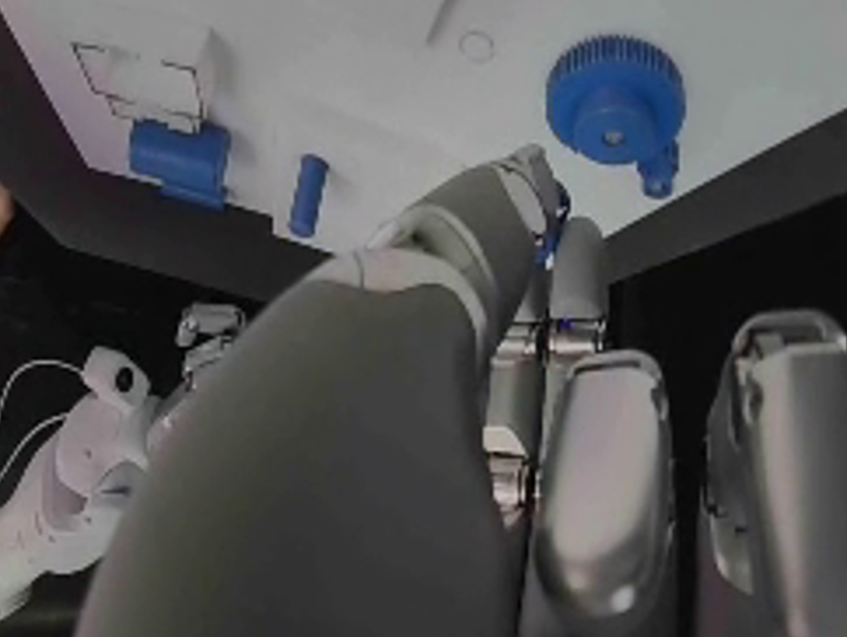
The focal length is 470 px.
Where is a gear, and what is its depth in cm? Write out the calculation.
Pixel: (607, 103)
Edge pixels: (594, 160), (657, 51)
Size in the image = √((657 − 594)² + (160 − 51)²) = 126 px
Real size ≈ 4.8 cm
Depth = focal length × real size / size in the image = 470 × 4.8 / 126 = 17.9 cm
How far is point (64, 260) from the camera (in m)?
0.955
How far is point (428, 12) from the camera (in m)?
0.158
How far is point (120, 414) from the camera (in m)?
0.333
